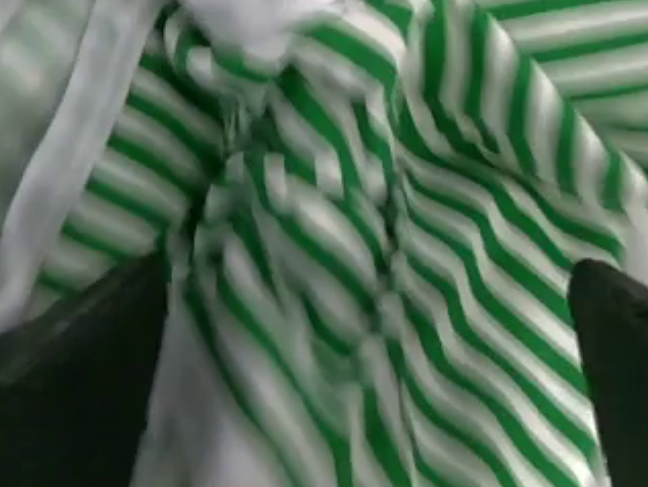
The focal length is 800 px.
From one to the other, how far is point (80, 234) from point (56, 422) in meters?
0.044

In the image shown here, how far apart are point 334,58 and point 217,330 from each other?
49 mm

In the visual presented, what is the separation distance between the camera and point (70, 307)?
0.386ft

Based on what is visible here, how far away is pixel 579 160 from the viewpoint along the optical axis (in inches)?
5.65

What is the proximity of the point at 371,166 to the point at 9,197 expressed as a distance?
0.191 ft

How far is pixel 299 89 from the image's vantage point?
12.9cm

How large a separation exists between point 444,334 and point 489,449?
22mm

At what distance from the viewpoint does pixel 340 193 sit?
0.425 ft

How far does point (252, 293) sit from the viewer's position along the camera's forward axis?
134mm

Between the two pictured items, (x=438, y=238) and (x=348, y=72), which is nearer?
(x=348, y=72)

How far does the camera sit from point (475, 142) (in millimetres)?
150

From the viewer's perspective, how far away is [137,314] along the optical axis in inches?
5.10

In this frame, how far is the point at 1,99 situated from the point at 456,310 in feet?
0.282

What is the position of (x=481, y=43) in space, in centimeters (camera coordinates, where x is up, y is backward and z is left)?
(3.6, -14.0, -2.8)

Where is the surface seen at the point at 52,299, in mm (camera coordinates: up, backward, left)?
(-9, -133, 44)

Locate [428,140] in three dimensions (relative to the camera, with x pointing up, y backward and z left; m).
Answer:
(0.020, -0.152, -0.020)

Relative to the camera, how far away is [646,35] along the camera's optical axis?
5.51 inches

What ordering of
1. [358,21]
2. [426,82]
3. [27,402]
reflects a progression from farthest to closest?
[426,82] → [358,21] → [27,402]

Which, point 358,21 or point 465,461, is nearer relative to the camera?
point 358,21

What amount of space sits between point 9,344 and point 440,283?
0.075 m

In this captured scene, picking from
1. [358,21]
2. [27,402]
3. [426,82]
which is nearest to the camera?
[27,402]

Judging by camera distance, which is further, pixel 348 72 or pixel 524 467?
pixel 524 467

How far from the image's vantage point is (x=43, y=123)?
132 mm
